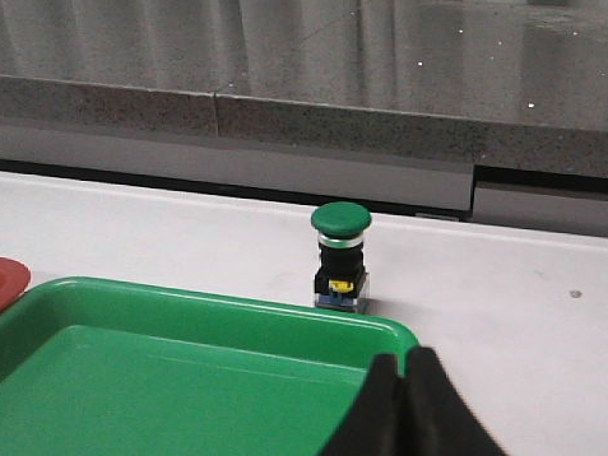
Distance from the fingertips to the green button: 280 millimetres.
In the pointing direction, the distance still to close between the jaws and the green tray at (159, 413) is 188 millimetres.
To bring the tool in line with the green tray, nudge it left.
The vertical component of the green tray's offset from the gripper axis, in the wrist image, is 145 millimetres down.
